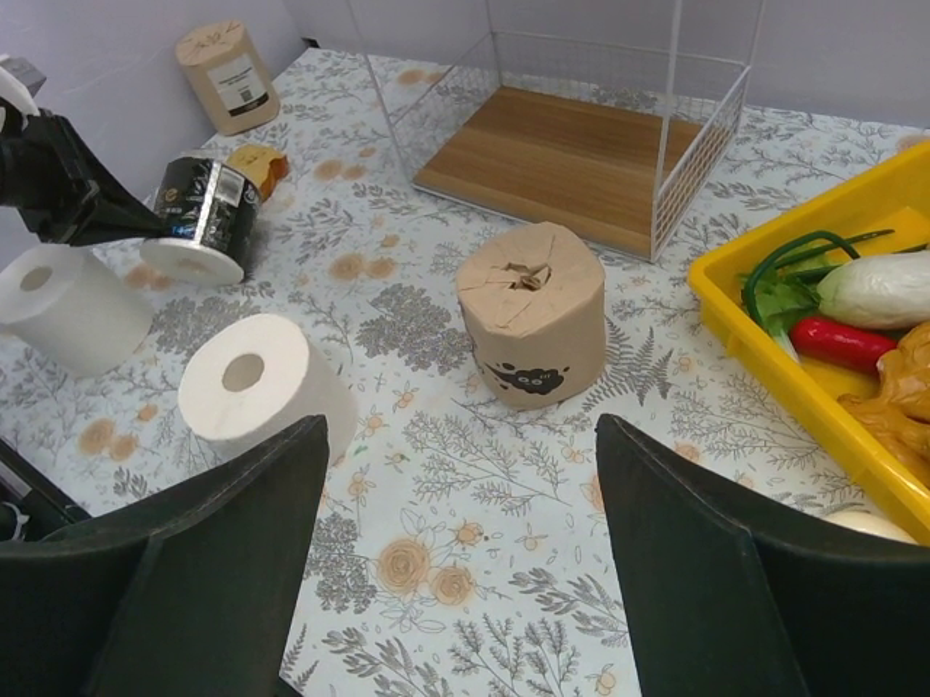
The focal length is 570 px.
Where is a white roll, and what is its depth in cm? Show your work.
Position in the image: (66, 304)
Edge pixels: (40, 352), (101, 262)
Size in pixels = √((101 - 40)² + (352 - 262)²) = 109 px
Real size ≈ 10.9 cm
Distance from the camera = focal length × real size / size in pixels = 570 × 10.9 / 109 = 57.0 cm
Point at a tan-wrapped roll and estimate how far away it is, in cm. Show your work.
Position in the image: (531, 289)
Edge pixels: (514, 228), (564, 398)
Size in pixels = √((564 - 514)² + (398 - 228)²) = 177 px
Real size ≈ 14.0 cm
Distance from the camera = focal length × real size / size in pixels = 570 × 14.0 / 177 = 45.1 cm
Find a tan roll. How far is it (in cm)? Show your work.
Position in the image: (224, 68)
Edge pixels: (196, 93), (261, 60)
Size in pixels = √((261 - 196)² + (93 - 60)²) = 73 px
Real size ≈ 9.9 cm
Distance from the camera = focal length × real size / size in pixels = 570 × 9.9 / 73 = 77.3 cm
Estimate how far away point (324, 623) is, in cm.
41.7
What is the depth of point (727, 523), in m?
0.077
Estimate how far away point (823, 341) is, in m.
0.420
